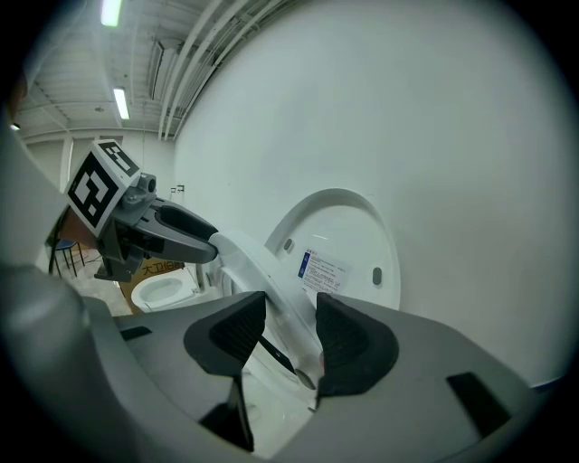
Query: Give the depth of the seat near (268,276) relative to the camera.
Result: approx. 10.4 cm
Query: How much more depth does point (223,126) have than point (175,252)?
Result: approx. 75.0 cm
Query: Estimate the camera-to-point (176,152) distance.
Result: approx. 238.6 cm
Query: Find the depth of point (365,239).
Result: approx. 31.1 cm
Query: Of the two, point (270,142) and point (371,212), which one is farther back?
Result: point (270,142)
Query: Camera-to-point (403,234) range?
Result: approx. 29.7 cm
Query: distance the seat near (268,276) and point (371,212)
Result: approx. 30.0 cm
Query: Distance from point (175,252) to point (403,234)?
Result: approx. 45.4 cm
